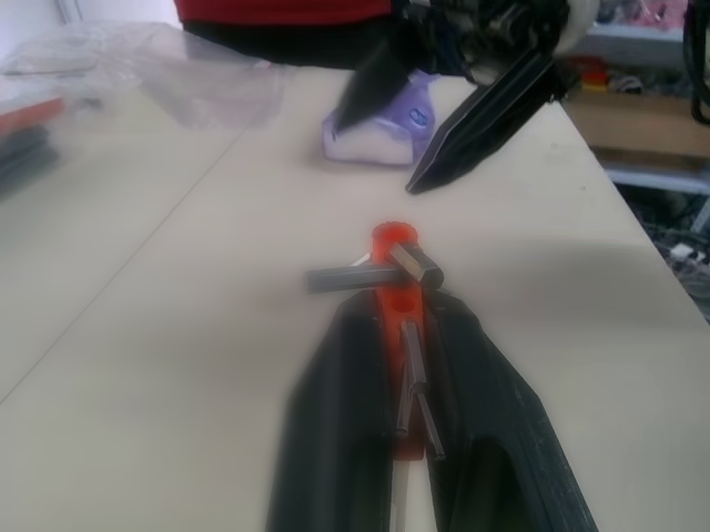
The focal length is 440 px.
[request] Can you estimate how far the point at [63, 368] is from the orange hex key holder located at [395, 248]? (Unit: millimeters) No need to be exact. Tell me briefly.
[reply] About 212 mm apart.
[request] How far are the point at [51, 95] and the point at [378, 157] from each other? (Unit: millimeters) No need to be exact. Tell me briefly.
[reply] 285 mm
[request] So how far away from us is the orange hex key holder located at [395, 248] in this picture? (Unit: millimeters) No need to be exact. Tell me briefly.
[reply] 88 mm or so.
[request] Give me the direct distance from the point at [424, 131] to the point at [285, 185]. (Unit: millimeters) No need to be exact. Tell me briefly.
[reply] roughly 146 mm
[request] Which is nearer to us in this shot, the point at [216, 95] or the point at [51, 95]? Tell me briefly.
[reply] I'd say the point at [51, 95].
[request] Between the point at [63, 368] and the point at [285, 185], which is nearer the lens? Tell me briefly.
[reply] That would be the point at [63, 368].
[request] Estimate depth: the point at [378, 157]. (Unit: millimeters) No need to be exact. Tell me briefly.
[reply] Estimated at 399 mm.
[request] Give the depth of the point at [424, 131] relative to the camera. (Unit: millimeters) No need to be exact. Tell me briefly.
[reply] The point at [424, 131] sits about 418 mm away.
